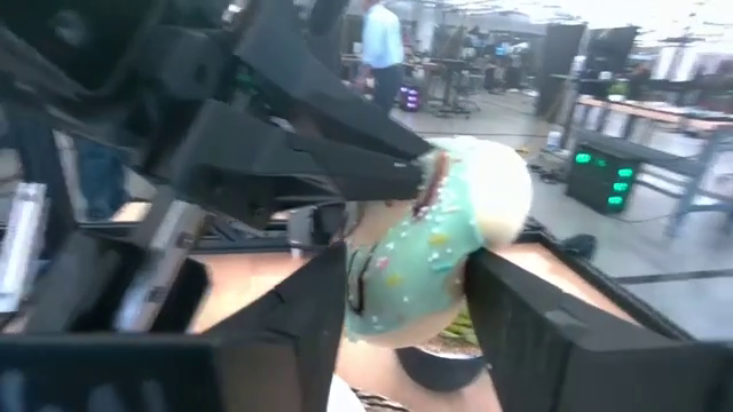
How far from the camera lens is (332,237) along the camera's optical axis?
562 millimetres

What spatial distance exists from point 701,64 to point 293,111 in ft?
13.595

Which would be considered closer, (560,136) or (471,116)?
(560,136)

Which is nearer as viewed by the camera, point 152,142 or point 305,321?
point 305,321

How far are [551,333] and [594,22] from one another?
4.825 metres

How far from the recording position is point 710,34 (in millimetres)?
3031

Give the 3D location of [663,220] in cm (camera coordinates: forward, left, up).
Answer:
(310.8, -248.5, -13.4)

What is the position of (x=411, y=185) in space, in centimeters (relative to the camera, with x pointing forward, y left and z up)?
(11.9, -1.4, 0.6)

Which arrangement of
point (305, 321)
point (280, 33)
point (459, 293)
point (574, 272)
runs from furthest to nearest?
point (574, 272)
point (280, 33)
point (459, 293)
point (305, 321)

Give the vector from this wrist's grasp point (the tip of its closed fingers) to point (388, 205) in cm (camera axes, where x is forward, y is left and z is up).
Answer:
(1.7, 0.4, 1.8)

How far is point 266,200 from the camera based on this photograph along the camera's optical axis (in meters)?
0.146

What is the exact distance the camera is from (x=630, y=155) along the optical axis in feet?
9.972

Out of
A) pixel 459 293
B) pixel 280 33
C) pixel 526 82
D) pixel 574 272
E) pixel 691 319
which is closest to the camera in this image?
pixel 459 293

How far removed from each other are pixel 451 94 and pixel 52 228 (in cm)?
495.9

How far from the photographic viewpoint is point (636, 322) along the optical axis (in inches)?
18.48

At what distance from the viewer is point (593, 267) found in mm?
565

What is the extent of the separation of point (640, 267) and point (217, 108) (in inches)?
116.69

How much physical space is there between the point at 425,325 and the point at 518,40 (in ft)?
17.178

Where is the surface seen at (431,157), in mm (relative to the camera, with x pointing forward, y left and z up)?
(118, -20, 15)

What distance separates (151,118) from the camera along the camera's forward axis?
12.6cm

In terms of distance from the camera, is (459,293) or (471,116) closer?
(459,293)

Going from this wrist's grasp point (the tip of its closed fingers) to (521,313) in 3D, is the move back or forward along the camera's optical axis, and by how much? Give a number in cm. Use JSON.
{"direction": "back", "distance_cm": 3.5}

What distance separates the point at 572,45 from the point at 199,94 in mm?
4853

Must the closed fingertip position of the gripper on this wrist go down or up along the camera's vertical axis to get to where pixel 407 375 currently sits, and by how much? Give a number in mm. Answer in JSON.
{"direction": "down", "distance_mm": 151}

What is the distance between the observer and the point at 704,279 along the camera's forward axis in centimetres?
235.0

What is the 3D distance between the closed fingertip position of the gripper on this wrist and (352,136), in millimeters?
49

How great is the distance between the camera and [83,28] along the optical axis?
0.107 m
